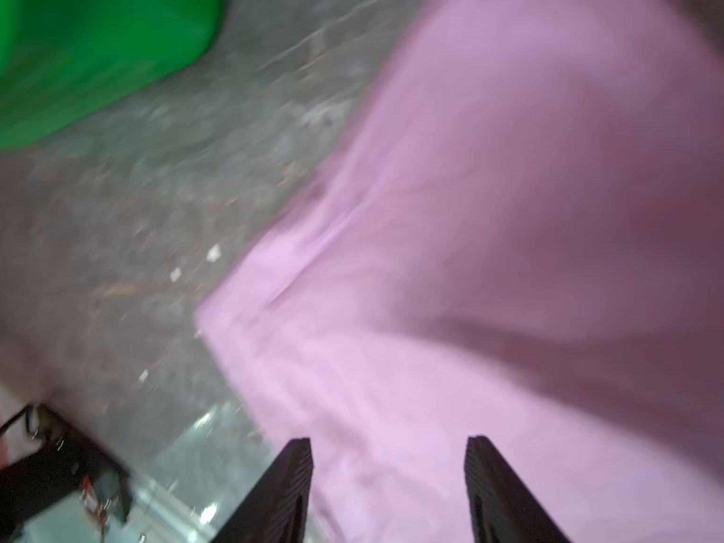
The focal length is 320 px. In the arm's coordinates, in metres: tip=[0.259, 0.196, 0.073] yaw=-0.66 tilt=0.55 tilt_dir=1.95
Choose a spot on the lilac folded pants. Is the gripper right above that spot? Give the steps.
Lilac folded pants: pixel (524, 244)
Where the gripper would land: (445, 374)
Error right in the picture ≈ 0.029 m
Error up in the picture ≈ 0.058 m
Picture right, in the arm's axes = (cos(yaw), sin(yaw)) = (cos(-0.66), sin(-0.66)) = (0.790, -0.613)
Picture up, in the arm's axes = (-sin(yaw), cos(yaw)) = (0.613, 0.790)
Move = error right × picture right + error up × picture up = 0.029 × (0.790, -0.613) + 0.058 × (0.613, 0.790) = (0.058, 0.028) m
New position = tip + move = (0.259, 0.196) + (0.058, 0.028) = (0.317, 0.224) m
Length of the move = √(0.058² + 0.028²) = 0.064 m
Lined up (within 0.02 m)? 0.064 ≥ 0.02, so no
